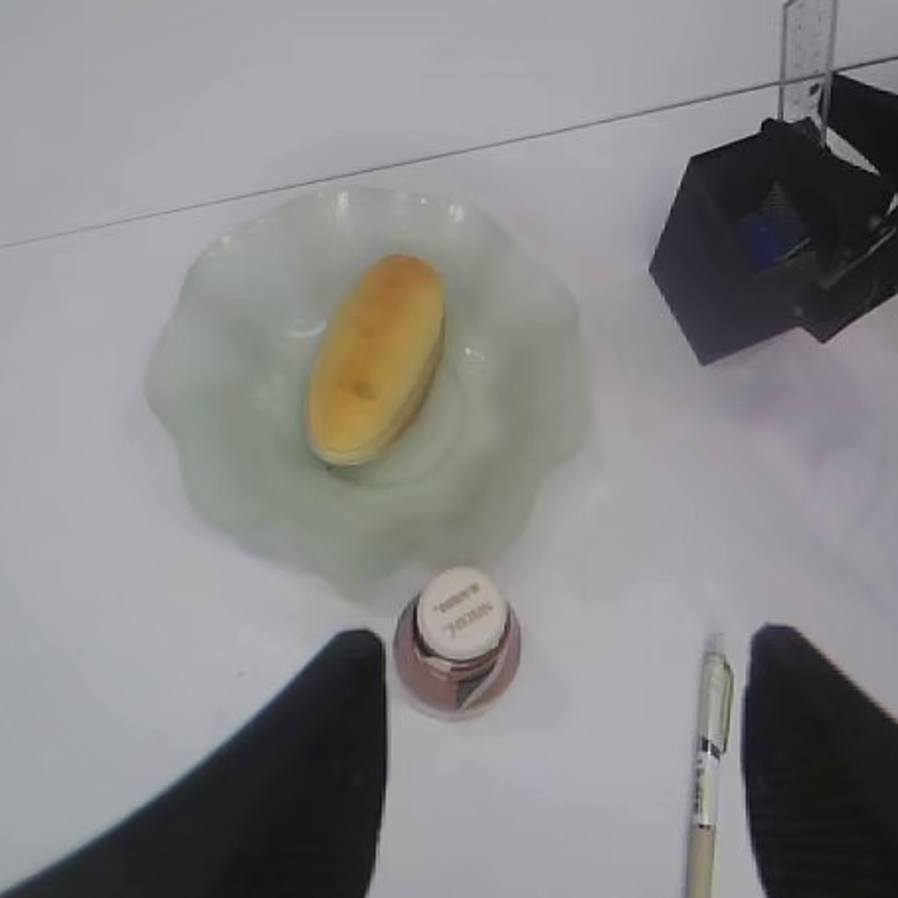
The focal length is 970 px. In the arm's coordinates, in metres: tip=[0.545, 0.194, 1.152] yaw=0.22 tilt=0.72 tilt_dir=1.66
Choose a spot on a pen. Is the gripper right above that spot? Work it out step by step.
Pen: pixel (717, 677)
Spot straight below the gripper: (467, 768)
Gap right in the picture ≈ 0.127 m
Gap up in the picture ≈ 0.044 m
Picture right, in the arm's axes = (cos(yaw), sin(yaw)) = (cos(0.22), sin(0.22)) = (0.976, 0.218)
Picture up, in the arm's axes = (-sin(yaw), cos(yaw)) = (-0.218, 0.976)
Move = gap right × picture right + gap up × picture up = 0.127 × (0.976, 0.218) + 0.044 × (-0.218, 0.976) = (0.114, 0.071) m
Target = tip + move = (0.545, 0.194) + (0.114, 0.071) = (0.659, 0.265) m
Distance to move = √(0.114² + 0.071²) = 0.134 m
Lined up (within 0.02 m)? 0.134 ≥ 0.02, so no
